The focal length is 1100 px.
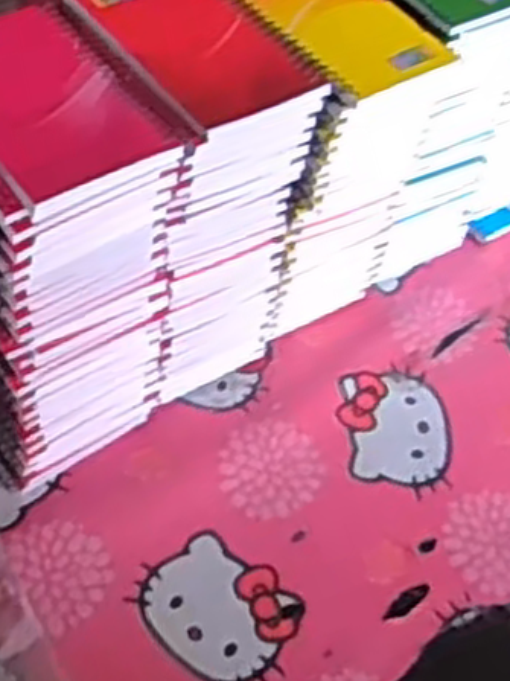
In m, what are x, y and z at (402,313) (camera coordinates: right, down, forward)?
(0.105, -0.021, 0.804)

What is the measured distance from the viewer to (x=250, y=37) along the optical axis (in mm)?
569

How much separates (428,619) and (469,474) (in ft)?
0.351

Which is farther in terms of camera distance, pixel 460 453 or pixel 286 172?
pixel 460 453

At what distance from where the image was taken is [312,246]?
0.693m

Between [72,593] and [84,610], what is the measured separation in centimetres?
1.2

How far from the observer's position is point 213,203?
1.948ft

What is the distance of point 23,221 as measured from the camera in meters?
0.492

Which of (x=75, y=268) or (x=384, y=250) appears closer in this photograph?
(x=75, y=268)

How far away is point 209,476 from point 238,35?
0.275 metres

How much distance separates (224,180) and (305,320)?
0.199 metres

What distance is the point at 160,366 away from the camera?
678mm

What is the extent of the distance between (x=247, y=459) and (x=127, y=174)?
25.2 cm

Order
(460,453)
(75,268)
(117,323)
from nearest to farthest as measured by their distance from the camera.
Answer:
(75,268)
(117,323)
(460,453)

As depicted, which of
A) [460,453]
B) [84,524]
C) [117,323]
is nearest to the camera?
[117,323]

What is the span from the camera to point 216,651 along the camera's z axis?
2.081 feet

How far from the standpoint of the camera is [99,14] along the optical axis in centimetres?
57.6

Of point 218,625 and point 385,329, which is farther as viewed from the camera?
point 385,329

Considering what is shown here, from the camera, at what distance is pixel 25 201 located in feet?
1.593

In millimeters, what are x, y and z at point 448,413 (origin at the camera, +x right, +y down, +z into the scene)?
(128, 46, 757)

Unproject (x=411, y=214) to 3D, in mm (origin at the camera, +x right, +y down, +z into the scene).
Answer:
(109, -89, 770)

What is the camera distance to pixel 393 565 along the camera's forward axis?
680 millimetres

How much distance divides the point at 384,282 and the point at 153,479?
0.235 m
